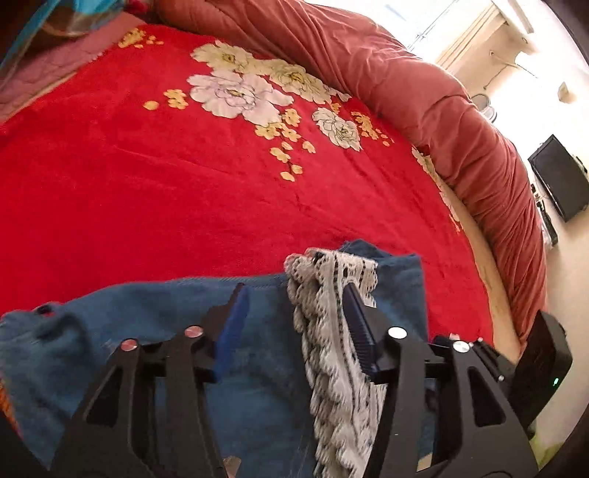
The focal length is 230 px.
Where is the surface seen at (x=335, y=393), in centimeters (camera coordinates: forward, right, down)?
(11.1, 2.5, 9.6)

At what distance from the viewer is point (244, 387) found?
10.6 cm

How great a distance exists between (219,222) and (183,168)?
62 millimetres

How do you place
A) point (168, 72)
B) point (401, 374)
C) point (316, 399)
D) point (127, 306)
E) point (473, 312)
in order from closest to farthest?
point (401, 374), point (127, 306), point (316, 399), point (168, 72), point (473, 312)

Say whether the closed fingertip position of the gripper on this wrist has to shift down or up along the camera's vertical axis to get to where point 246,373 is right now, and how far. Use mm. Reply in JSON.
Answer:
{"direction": "down", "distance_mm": 45}

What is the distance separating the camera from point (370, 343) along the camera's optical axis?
7.2cm

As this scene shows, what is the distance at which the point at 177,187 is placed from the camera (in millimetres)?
165

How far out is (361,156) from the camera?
1.147 feet

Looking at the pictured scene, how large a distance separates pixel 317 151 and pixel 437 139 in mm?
505

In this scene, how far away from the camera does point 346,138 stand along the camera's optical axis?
35.2 centimetres

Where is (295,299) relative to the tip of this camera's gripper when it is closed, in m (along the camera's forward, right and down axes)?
(0.011, 0.001, 0.007)

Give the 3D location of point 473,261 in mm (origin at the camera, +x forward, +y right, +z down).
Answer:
(393, 405, 60)

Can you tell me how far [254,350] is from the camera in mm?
121

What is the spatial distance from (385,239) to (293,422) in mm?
228

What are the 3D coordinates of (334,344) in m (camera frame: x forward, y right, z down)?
(0.128, 0.025, 0.068)

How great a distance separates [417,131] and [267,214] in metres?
0.557

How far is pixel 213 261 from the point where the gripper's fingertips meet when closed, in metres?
0.061

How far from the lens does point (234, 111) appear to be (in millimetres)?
249

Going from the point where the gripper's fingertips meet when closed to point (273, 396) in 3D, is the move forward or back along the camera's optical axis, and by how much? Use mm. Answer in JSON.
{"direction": "back", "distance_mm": 20}

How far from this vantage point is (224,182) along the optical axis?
18.9 cm

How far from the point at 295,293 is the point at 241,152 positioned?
0.502 ft

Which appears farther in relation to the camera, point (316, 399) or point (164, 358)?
point (316, 399)

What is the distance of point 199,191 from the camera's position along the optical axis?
17.3 centimetres

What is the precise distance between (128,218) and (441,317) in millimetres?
359

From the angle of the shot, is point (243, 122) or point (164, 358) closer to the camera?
point (164, 358)

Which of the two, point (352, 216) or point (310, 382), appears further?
point (352, 216)

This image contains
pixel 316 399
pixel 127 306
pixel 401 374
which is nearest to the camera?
pixel 401 374
